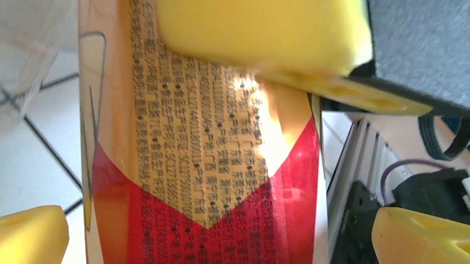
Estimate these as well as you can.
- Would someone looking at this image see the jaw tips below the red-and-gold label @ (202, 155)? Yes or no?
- Yes
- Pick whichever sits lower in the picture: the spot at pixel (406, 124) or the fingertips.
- The fingertips
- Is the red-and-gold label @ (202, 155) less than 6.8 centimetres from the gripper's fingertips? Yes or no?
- Yes
